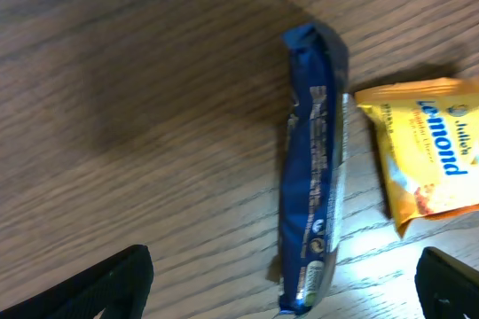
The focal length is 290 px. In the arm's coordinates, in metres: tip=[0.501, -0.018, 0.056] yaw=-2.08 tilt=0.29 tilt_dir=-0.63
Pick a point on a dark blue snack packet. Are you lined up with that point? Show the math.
Dark blue snack packet: pixel (313, 169)
Going straight down, the gripper lands at: (275, 201)
Gap right in the picture ≈ 0.016 m
Gap up in the picture ≈ 0.023 m
Picture right, in the arm's axes = (cos(yaw), sin(yaw)) = (cos(-2.08), sin(-2.08)) = (-0.487, -0.873)
Picture up, in the arm's axes = (-sin(yaw), cos(yaw)) = (0.873, -0.487)
Move = gap right × picture right + gap up × picture up = 0.016 × (-0.487, -0.873) + 0.023 × (0.873, -0.487) = (0.012, -0.025) m
Goal = tip + move = (0.501, -0.018) + (0.012, -0.025) = (0.513, -0.043) m
Distance to move = √(0.012² + (-0.025)²) = 0.028 m
Lined up (within 0.02 m)? 0.028 ≥ 0.02, so no
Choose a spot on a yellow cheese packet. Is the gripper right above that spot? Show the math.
Yellow cheese packet: pixel (448, 178)
Going straight down, the gripper lands at: (275, 201)
Gap right in the picture ≈ 0.080 m
Gap up in the picture ≈ 0.019 m
Picture right, in the arm's axes = (cos(yaw), sin(yaw)) = (cos(-2.08), sin(-2.08)) = (-0.487, -0.873)
Picture up, in the arm's axes = (-sin(yaw), cos(yaw)) = (0.873, -0.487)
Move = gap right × picture right + gap up × picture up = 0.080 × (-0.487, -0.873) + 0.019 × (0.873, -0.487) = (-0.022, -0.079) m
Goal = tip + move = (0.501, -0.018) + (-0.022, -0.079) = (0.479, -0.097) m
Distance to move = √((-0.022)² + (-0.079)²) = 0.082 m
Lined up (within 0.02 m)? 0.082 ≥ 0.02, so no
